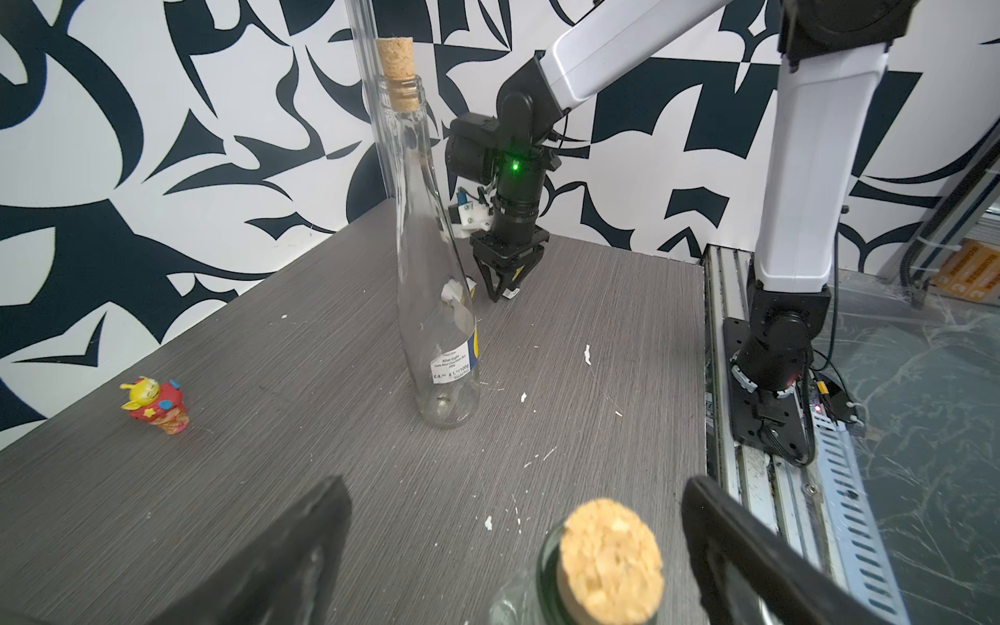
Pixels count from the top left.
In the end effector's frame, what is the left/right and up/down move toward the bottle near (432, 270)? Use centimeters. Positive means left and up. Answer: [6.4, -2.3]
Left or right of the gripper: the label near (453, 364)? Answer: left
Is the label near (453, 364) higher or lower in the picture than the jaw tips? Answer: higher
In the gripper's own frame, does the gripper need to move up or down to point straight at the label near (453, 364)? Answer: down
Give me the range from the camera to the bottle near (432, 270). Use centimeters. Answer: 29.3
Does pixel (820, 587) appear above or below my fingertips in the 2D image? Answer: below
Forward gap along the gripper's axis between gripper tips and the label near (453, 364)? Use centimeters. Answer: 21.1
